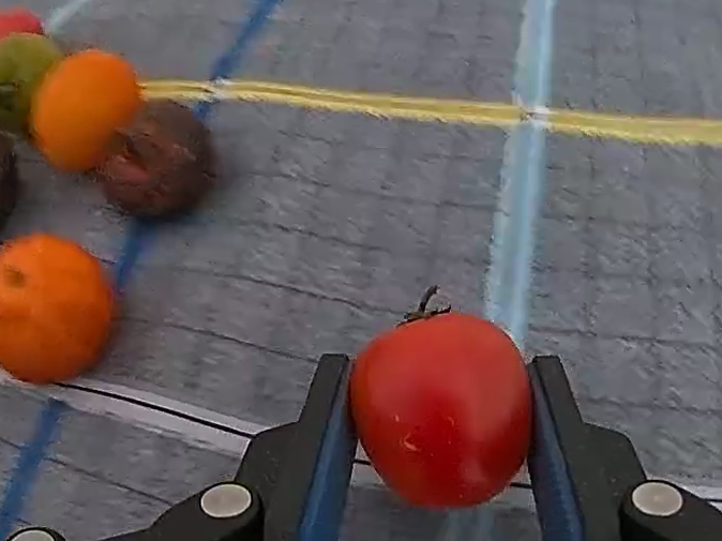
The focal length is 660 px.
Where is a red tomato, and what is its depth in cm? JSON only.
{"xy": [439, 395], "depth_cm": 9.9}
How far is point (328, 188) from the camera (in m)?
0.179
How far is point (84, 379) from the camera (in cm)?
14.3
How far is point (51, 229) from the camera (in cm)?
17.5
